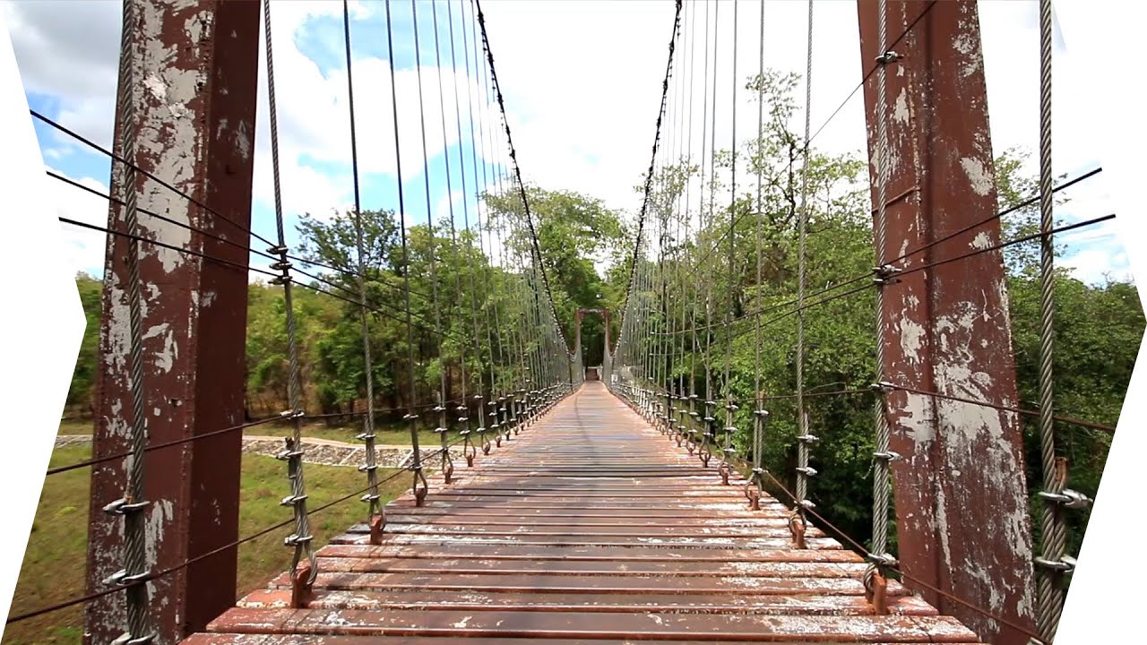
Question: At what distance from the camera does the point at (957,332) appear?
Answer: The depth is 150.9 centimeters.

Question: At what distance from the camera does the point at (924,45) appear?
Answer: The depth is 157.0 centimeters.

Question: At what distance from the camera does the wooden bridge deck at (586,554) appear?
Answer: The depth is 171.0 centimeters.

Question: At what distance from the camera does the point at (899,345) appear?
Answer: The depth is 156.8 centimeters.

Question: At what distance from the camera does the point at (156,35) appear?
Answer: The depth is 149.3 centimeters.

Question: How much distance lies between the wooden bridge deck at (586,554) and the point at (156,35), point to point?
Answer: Around 166.4 centimeters, point to point.

